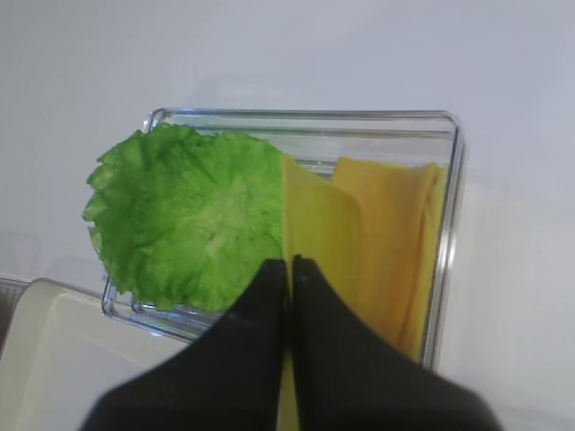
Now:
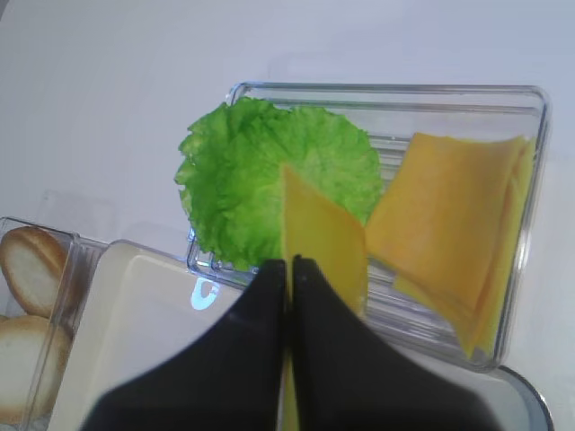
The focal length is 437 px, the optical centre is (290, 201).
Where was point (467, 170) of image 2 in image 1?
[389, 196]
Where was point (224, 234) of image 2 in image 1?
[143, 272]
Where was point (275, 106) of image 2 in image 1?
[197, 132]
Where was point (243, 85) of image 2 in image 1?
[161, 111]
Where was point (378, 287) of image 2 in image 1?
hidden
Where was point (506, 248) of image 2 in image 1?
[422, 280]
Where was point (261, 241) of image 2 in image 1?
[185, 277]
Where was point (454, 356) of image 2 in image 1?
hidden
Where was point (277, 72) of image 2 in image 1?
[206, 95]
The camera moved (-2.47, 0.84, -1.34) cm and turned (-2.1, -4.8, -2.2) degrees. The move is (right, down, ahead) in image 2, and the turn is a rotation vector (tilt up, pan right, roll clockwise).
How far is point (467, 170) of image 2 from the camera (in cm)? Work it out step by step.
Same point in image 1: (389, 196)
Lens distortion: small
Corrected for the turn = (389, 196) rotated by (2.1, 4.8, 2.2) degrees = (429, 184)
Disparity in x = 429 - 467 = -38 px
Pixels from centre = 429 - 290 = 139 px
Depth = (focal length * move right - pixels from centre * move ahead) / disparity = (437 * (-2.47) - 139 * (-1.34)) / (-38) = (-1079.39 - (-186.26)) / (-38) = -893.13 / (-38) = 23.5 cm
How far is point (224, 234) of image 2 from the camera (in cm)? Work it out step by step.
Same point in image 1: (143, 272)
Lens distortion: small
Corrected for the turn = (143, 272) rotated by (2.1, 4.8, 2.2) degrees = (181, 249)
Disparity in x = 181 - 224 = -43 px
Pixels from centre = 181 - 290 = -109 px
Depth = (focal length * move right - pixels from centre * move ahead) / disparity = (437 * (-2.47) - (-109) * (-1.34)) / (-43) = (-1079.39 - 146.06) / (-43) = -1225.45 / (-43) = 28.5 cm
